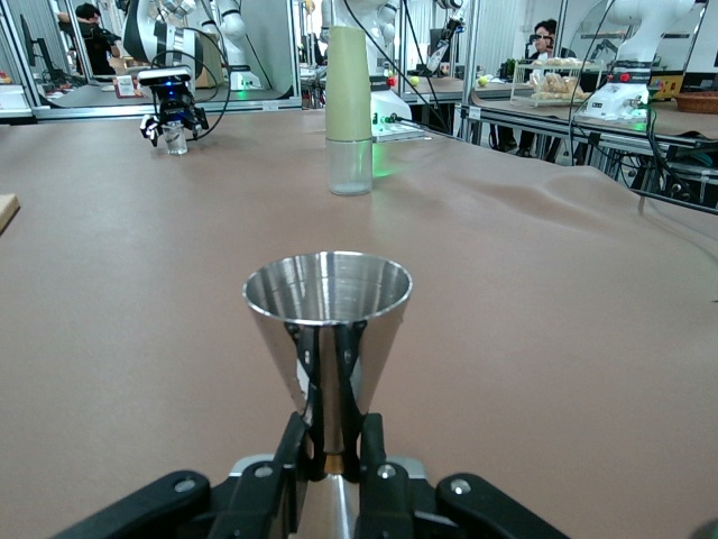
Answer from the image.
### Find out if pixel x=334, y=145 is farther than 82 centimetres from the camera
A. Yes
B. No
B. No

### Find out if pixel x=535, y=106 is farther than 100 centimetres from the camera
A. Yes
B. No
A. Yes

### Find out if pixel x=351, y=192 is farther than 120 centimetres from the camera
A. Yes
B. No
B. No

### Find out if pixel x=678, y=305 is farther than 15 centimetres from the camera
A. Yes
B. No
A. Yes

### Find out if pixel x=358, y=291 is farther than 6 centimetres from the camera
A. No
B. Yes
B. Yes

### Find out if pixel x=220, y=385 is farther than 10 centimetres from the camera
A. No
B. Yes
B. Yes

